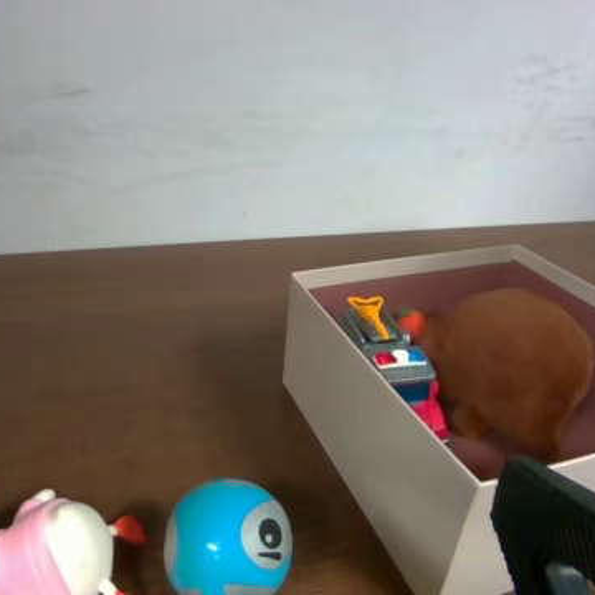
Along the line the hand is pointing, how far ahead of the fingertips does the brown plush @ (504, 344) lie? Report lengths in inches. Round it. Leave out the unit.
9
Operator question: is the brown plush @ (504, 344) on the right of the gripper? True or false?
True
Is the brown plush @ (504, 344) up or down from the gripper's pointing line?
down
